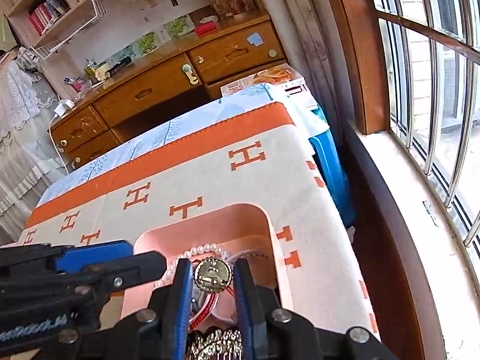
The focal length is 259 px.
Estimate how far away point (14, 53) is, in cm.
98.9
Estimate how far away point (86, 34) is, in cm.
122.3
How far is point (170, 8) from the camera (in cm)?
113.7
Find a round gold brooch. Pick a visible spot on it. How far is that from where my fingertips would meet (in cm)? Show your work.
Where the fingertips would meet: pixel (213, 269), depth: about 12.9 cm
Round gold brooch: pixel (213, 274), depth: about 12.4 cm
Ahead = object depth - fingertip depth = 12.4 - 12.9 = -0.5 cm
Right of the fingertips: about 0.0 cm
Down from the fingertips: about 0.1 cm
Straight-line distance = sqrt(ahead^2 + right^2 + down^2) = sqrt((-0.5)^2 + 0.0^2 + 0.1^2) = 0.5 cm
